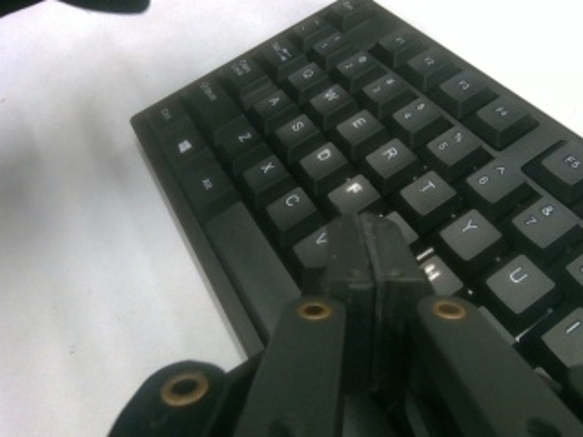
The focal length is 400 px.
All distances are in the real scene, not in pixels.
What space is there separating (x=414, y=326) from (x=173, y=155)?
0.405 feet

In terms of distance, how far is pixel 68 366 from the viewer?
14.4cm

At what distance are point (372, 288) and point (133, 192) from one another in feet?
0.456

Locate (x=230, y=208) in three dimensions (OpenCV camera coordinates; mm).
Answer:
(-21, -4, 141)

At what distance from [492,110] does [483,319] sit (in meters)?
0.096

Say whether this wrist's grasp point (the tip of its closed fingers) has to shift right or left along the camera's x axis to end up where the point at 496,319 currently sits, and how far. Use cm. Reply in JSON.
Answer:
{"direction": "right", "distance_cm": 3.7}

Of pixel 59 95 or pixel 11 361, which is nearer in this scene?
pixel 11 361

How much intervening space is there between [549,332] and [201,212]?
0.371 ft

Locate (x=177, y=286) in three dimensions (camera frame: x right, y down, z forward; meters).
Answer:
(-0.042, 0.025, 0.150)

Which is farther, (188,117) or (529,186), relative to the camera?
(188,117)

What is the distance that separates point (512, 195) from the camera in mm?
115

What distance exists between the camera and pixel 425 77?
148 mm

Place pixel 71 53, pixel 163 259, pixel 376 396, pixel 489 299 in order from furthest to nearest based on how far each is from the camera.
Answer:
pixel 71 53
pixel 163 259
pixel 489 299
pixel 376 396

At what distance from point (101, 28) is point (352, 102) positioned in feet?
0.640

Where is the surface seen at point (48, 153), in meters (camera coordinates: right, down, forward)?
(-0.121, -0.032, 0.207)

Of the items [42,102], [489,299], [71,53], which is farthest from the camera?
[71,53]

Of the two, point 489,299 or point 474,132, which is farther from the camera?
point 474,132

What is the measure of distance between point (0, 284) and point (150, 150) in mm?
81

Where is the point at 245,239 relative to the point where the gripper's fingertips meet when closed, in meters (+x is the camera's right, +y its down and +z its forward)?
(-0.033, 0.000, 0.022)

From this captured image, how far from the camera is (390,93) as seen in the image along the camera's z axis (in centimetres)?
14.8

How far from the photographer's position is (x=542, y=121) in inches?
5.09

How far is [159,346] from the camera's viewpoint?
140mm

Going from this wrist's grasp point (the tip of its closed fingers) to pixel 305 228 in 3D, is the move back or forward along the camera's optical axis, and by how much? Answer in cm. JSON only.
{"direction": "forward", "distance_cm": 1.8}

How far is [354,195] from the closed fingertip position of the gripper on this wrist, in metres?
0.023

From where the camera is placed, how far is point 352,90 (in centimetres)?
15.7

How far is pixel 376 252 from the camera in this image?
82 millimetres

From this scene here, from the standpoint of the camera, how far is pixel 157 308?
0.148m
